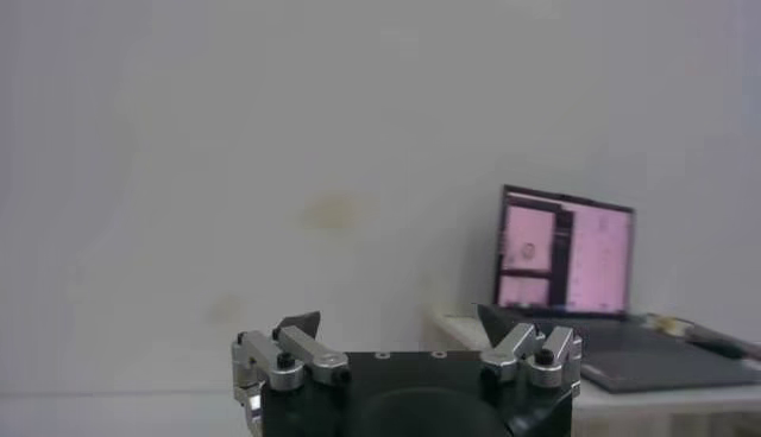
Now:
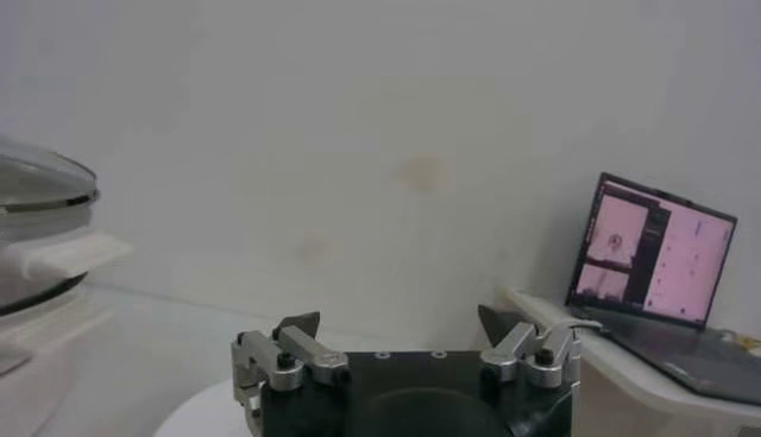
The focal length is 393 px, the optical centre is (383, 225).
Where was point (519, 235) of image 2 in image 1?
[437, 258]
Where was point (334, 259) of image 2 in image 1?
[247, 315]
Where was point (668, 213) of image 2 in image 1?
[572, 214]
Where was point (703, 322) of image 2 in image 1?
[623, 312]
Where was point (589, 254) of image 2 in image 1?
[506, 266]
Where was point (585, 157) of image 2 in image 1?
[488, 172]
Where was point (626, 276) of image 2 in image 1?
[544, 281]
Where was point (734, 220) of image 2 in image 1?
[632, 211]
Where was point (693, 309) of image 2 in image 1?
[612, 301]
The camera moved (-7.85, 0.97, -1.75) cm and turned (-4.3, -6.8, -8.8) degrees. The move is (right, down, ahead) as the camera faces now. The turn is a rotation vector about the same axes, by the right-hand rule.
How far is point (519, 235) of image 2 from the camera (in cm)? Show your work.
In image 1: (437, 258)
Lens distortion: small
Corrected for the turn = (437, 258) rotated by (4.3, 6.8, 8.8) degrees = (481, 241)
Disparity in x = 481 − 519 = -38 px
Pixels from centre = 481 − 383 = 98 px
Depth = (focal length × move right − pixels from centre × move ahead) ÷ disparity = (393 × (-7.85) − 98 × (-1.75)) ÷ (-38) = (-3085.05 − (-171.5)) ÷ (-38) = -2913.55 ÷ (-38) = 76.7 cm
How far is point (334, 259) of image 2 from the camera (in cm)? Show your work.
In image 1: (247, 315)
Lens distortion: small
Corrected for the turn = (247, 315) rotated by (4.3, 6.8, 8.8) degrees = (289, 265)
Disparity in x = 289 − 334 = -45 px
Pixels from centre = 289 − 383 = -94 px
Depth = (focal length × move right − pixels from centre × move ahead) ÷ disparity = (393 × (-7.85) − (-94) × (-1.75)) ÷ (-45) = (-3085.05 − 164.5) ÷ (-45) = -3249.55 ÷ (-45) = 72.2 cm
